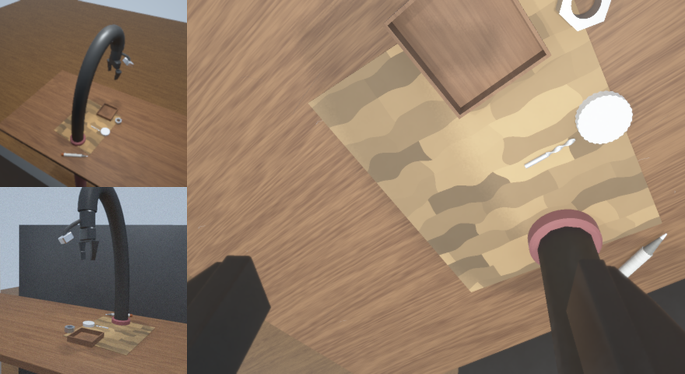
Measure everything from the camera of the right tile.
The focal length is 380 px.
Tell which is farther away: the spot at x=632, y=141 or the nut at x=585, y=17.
the spot at x=632, y=141

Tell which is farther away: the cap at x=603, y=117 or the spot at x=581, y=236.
the spot at x=581, y=236

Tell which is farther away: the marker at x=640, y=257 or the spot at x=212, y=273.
the marker at x=640, y=257

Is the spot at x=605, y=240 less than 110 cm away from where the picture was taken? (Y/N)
Y

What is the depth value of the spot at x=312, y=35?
36.4 cm

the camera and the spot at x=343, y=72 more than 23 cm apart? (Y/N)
Y

